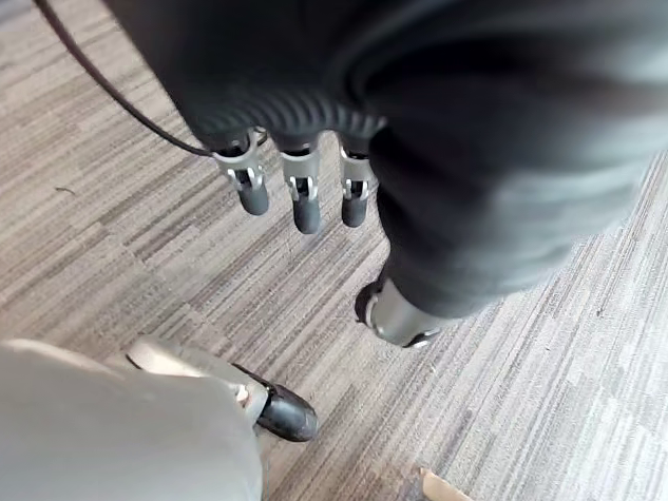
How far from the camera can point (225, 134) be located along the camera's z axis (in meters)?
0.105

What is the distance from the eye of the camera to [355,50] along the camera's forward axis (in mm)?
50

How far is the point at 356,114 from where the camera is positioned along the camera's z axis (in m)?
0.072

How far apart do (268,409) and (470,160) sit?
1.730 feet

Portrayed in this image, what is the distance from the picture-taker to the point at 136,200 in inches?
22.55

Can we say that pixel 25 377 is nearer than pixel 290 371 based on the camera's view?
Yes

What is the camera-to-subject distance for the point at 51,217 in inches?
20.82

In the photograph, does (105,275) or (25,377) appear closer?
(25,377)

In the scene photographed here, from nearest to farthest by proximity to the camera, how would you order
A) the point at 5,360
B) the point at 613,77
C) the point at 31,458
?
the point at 613,77, the point at 31,458, the point at 5,360

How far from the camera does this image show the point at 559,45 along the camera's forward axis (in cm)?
3.9

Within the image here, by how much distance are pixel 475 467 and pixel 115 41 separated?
3.552 ft

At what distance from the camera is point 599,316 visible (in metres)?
0.782

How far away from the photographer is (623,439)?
0.699 m

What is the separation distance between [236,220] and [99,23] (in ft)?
1.595

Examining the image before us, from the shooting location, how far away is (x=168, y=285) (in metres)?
0.544

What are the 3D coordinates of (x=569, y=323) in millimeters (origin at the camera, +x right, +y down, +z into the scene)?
(567, 176, 748)

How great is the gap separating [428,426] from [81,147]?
80.2 centimetres

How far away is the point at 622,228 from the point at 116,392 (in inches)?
47.62

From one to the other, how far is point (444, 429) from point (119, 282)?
2.073 ft

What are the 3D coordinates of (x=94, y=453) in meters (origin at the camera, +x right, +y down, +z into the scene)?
(-0.119, 0.101, 0.157)

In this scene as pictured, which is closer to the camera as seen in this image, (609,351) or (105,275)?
(105,275)

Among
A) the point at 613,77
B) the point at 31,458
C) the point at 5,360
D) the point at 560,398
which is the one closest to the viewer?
the point at 613,77

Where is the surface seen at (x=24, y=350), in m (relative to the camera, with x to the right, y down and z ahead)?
(-0.193, 0.063, 0.200)
